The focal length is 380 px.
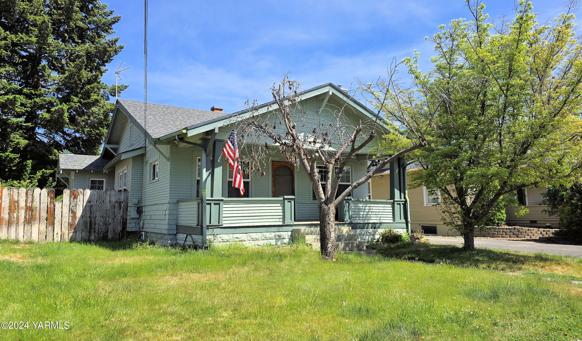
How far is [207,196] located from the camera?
11.8m

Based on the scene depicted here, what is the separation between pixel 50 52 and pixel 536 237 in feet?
99.3

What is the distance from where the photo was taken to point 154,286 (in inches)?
256

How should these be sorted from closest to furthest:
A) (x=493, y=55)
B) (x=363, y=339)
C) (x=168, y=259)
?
(x=363, y=339) → (x=168, y=259) → (x=493, y=55)

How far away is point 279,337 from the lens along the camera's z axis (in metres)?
4.25

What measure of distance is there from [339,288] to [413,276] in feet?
6.80

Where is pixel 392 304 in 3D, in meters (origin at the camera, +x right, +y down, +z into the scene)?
(1.48, 1.95, 5.50)

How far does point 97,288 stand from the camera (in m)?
6.17

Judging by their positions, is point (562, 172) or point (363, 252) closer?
point (562, 172)

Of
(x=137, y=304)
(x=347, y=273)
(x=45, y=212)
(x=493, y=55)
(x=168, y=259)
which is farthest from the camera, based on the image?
(x=45, y=212)

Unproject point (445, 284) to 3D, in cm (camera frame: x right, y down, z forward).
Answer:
(286, 211, 696)

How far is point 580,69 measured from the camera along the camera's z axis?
32.8ft

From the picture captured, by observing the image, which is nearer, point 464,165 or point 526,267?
point 526,267

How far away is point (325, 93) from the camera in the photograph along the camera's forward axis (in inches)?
551

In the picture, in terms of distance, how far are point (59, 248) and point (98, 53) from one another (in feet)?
67.8

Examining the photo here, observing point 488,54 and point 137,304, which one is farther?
point 488,54

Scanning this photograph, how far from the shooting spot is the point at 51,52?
24.4 meters

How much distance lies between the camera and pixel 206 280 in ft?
23.4

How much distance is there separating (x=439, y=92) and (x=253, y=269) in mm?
6878

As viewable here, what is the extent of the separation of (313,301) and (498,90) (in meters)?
8.31

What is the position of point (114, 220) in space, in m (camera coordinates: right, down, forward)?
(-7.04, 2.01, 14.97)

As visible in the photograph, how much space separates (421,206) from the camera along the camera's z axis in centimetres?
2311

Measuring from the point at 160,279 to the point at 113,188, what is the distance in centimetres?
1551
